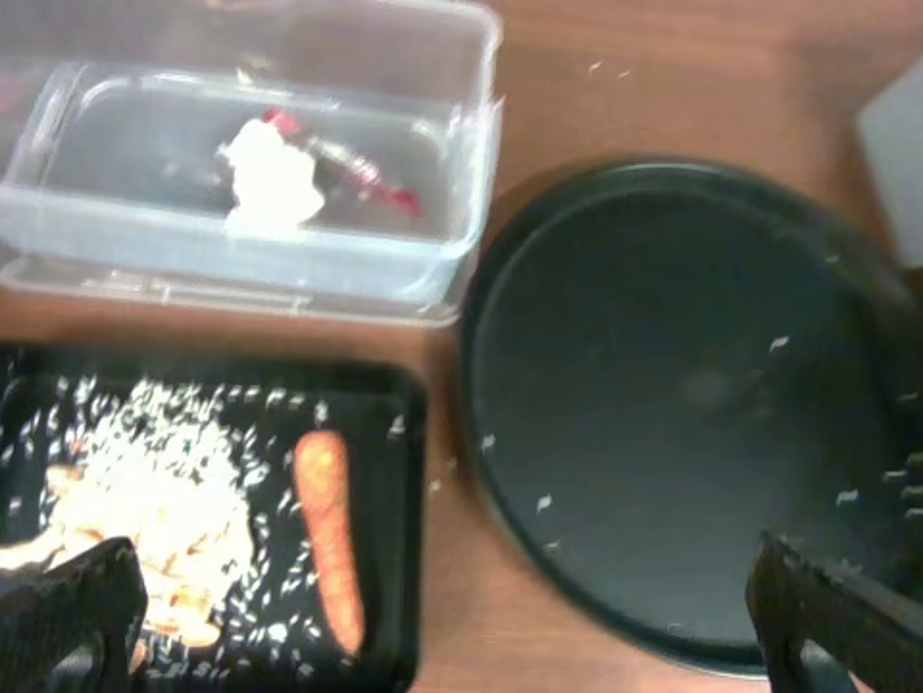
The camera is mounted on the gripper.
To get my fingers lined up with the shallow black tray at 2,378, which way and how far do I move sideways? Answer: 10.6 inches left
How far must the jaws travel forward to reach the level of the shallow black tray at 2,378? Answer: 10.0 inches
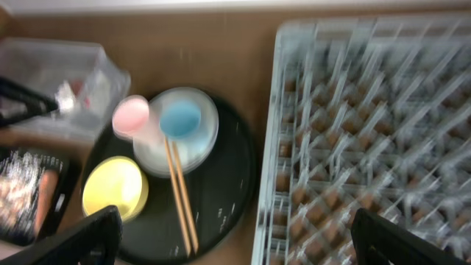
To get my fingers lined up with the pink cup at 135,121, which way and how far do I move sideways? Answer: 7.4 inches left
How far must the jaws travel forward to reach the level of the shallow black tray at 221,180? Answer: 11.7 inches
